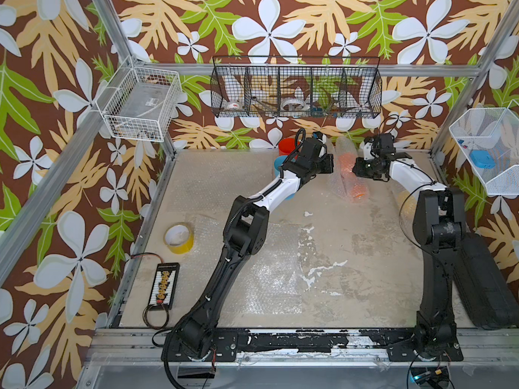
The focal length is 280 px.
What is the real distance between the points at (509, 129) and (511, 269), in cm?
42.4
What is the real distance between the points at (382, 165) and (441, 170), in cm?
58.3
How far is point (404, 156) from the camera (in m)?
0.80
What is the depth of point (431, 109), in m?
1.11
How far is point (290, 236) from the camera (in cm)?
93.4
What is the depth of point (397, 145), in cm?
126.2
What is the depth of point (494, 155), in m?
0.85
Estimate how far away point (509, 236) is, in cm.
83.6
